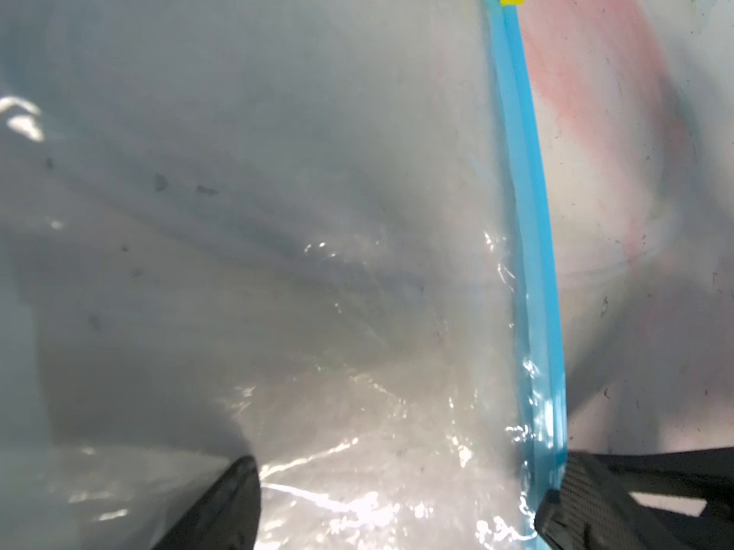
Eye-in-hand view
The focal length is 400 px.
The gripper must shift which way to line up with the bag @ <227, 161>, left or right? Left
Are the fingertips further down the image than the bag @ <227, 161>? Yes
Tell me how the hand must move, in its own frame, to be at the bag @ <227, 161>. Left 4.1 cm; up 6.2 cm; forward 2.9 cm
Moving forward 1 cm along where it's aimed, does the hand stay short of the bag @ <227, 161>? Yes
